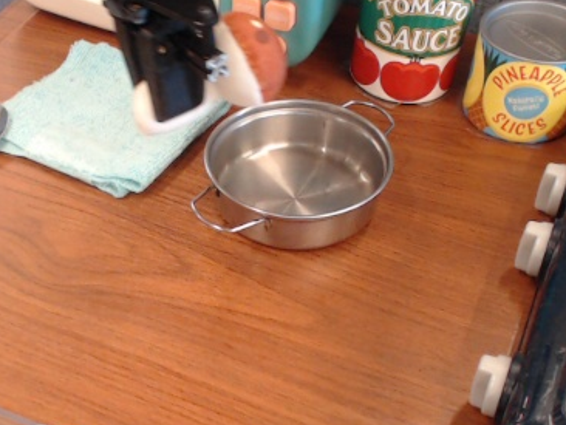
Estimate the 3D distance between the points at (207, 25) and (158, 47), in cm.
3.6
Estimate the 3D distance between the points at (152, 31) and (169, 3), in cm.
1.9
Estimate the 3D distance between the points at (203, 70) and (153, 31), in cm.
3.2
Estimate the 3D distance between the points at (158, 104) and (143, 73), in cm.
2.2
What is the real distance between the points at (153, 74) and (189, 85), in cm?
2.5
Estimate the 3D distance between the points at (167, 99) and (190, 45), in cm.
3.7
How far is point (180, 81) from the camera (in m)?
0.451
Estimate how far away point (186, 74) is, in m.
0.451
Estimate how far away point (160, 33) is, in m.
0.420
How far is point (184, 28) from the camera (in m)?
0.426
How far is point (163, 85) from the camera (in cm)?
43.8
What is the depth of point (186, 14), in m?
0.398
